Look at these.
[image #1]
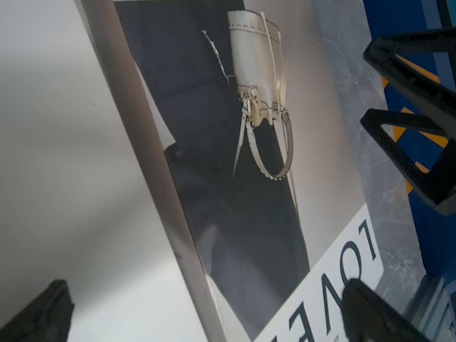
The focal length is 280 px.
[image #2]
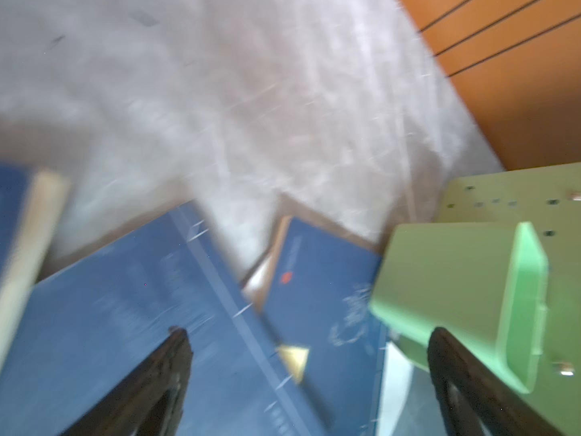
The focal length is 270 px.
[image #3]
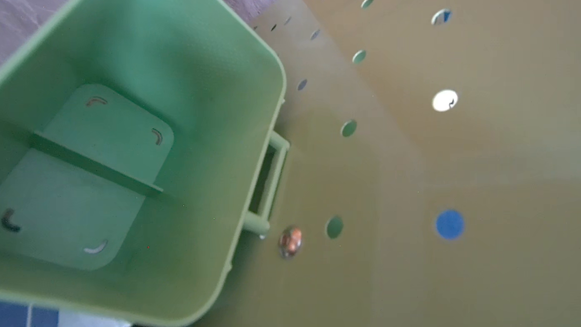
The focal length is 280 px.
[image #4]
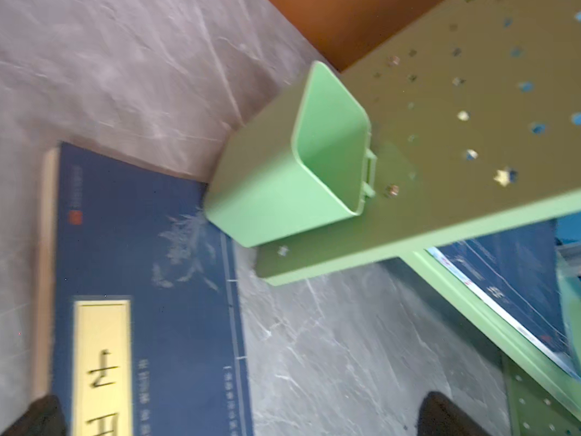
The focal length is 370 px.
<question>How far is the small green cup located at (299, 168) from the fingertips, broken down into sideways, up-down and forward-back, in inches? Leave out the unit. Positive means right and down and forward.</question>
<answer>[1.3, -0.6, 5.0]</answer>
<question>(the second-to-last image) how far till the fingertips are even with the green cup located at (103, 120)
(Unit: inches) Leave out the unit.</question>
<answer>3.1</answer>
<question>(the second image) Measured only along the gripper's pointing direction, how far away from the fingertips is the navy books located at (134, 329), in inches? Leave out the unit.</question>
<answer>1.3</answer>
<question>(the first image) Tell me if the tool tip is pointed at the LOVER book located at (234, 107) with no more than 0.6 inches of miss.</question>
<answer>No</answer>
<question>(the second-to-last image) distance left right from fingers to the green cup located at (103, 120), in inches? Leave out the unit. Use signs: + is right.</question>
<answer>-4.4</answer>
